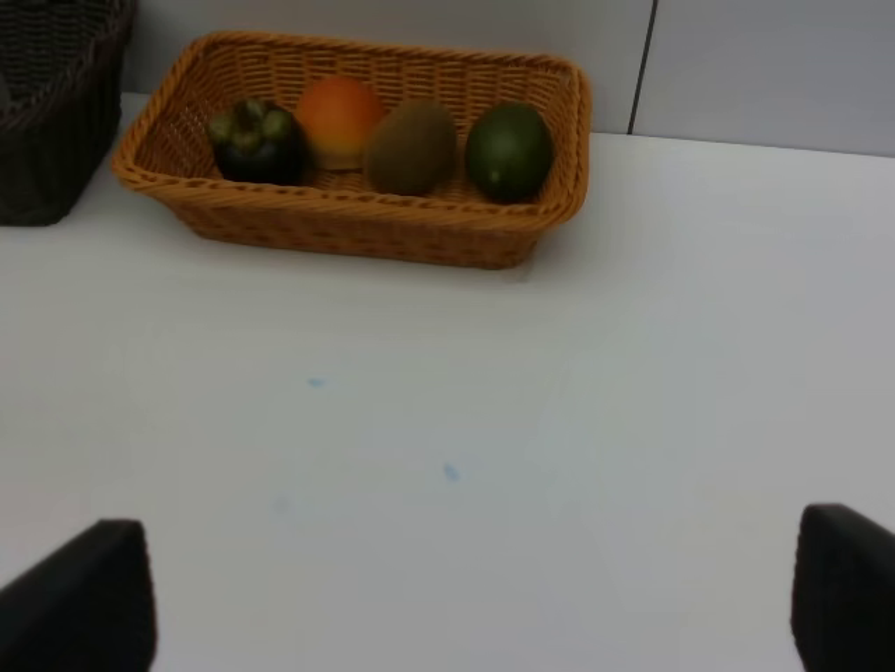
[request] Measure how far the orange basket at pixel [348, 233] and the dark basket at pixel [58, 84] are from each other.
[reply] ~202 mm
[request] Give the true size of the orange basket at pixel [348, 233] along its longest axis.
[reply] ~297 mm
